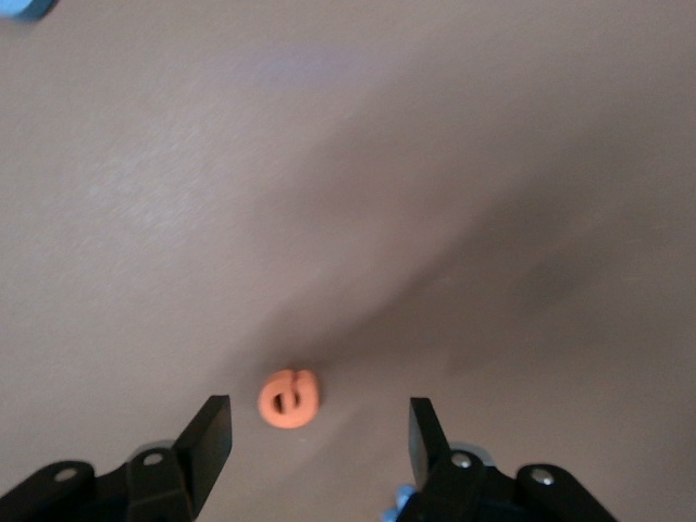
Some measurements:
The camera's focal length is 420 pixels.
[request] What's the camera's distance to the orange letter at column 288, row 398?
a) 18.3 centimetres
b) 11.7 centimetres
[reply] a
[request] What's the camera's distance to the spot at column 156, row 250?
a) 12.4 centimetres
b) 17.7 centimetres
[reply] b
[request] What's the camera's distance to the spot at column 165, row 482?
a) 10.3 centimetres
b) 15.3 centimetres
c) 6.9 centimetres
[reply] a
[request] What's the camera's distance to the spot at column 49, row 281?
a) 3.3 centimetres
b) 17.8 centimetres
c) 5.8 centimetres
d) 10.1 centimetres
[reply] b
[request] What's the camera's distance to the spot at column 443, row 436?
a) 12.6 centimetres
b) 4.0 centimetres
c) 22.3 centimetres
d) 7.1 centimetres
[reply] a
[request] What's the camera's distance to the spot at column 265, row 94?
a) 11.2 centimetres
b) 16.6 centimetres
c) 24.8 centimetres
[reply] b
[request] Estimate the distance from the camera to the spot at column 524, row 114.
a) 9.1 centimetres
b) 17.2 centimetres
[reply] b
